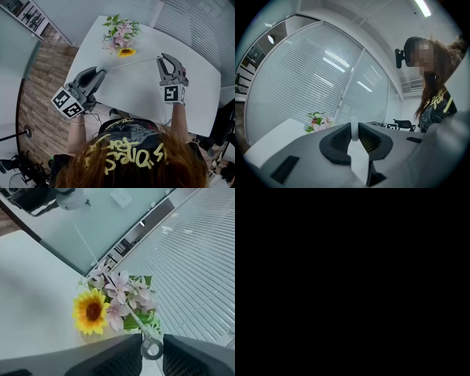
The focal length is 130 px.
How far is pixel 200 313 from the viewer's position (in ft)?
1.389

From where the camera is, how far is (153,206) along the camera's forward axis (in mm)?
1783

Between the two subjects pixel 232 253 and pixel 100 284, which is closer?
pixel 100 284

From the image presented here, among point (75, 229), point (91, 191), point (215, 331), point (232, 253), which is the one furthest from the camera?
point (75, 229)

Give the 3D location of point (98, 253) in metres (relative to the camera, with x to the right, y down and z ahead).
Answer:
(-0.325, -0.473, 2.125)

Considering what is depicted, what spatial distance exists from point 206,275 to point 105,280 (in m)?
0.479

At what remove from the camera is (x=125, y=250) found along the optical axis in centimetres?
217.4

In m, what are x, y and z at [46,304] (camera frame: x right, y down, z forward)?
(-0.170, 0.053, 0.305)

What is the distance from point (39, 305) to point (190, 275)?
24.37 inches

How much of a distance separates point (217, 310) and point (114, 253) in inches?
77.12

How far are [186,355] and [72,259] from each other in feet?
7.460

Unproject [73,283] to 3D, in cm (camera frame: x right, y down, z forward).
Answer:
(-15.5, 0.4, 46.0)

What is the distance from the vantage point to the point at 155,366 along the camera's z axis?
15.93 inches

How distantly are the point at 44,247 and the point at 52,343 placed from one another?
2.165 meters

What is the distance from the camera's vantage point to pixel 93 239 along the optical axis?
2012 millimetres

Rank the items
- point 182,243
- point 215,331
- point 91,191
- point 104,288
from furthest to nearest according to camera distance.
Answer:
1. point 91,191
2. point 182,243
3. point 215,331
4. point 104,288

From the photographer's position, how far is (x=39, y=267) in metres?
0.380

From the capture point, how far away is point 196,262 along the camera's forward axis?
1.919 ft

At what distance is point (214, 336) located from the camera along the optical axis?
33.4 cm

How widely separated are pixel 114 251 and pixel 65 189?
1954 millimetres

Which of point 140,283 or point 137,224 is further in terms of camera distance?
point 137,224

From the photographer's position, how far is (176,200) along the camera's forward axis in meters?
1.736

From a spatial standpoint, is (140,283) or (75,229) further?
(75,229)
